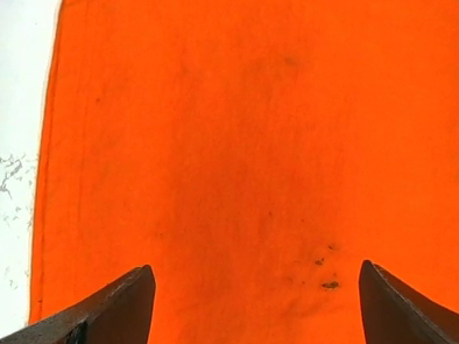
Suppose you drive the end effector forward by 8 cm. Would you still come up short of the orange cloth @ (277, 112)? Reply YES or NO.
YES
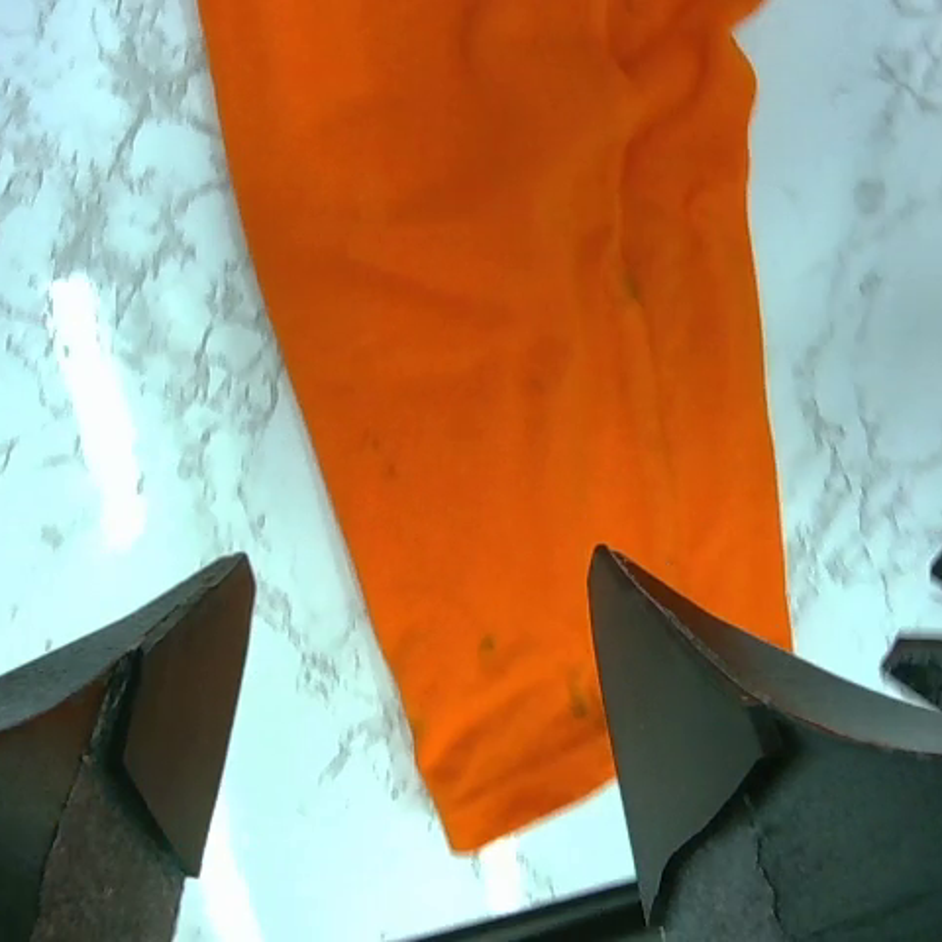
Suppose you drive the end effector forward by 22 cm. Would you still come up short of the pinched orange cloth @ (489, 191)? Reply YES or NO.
NO
